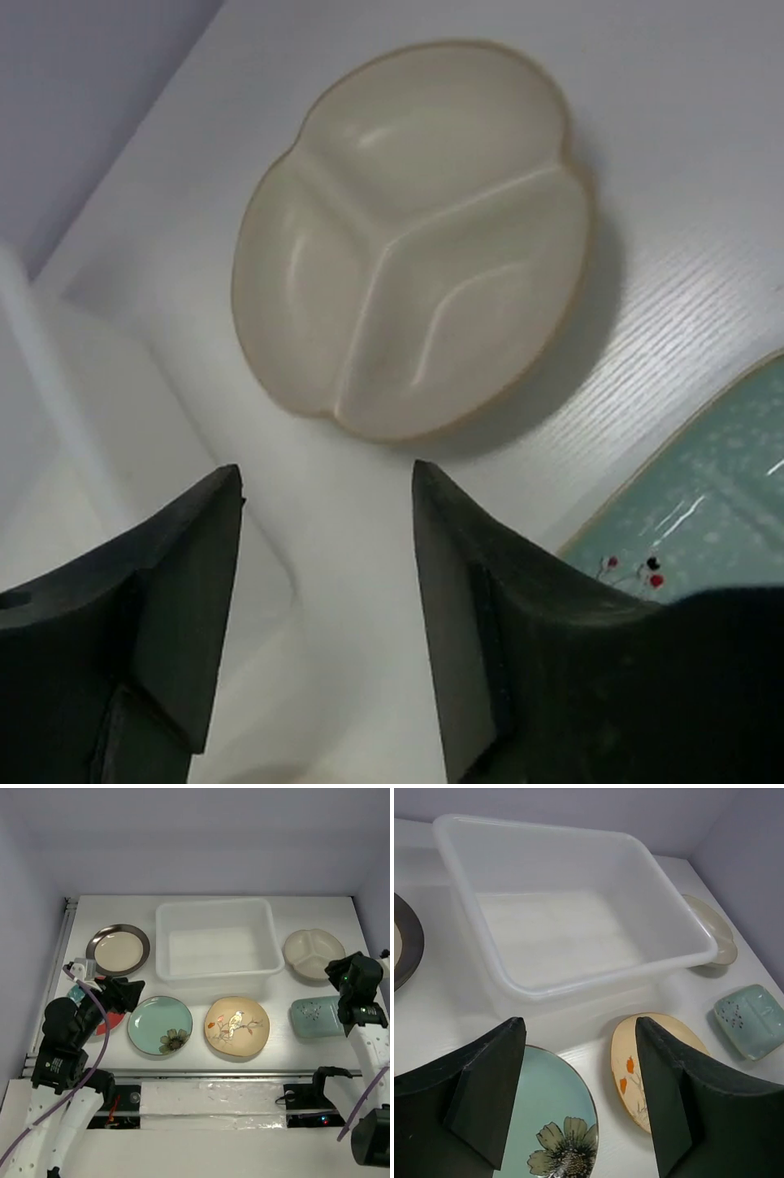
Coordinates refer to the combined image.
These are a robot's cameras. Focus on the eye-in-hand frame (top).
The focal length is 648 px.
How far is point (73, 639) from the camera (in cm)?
6.1
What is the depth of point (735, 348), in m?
0.27
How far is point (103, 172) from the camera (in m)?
0.56
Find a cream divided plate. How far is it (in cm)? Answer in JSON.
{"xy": [416, 237], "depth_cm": 33.5}
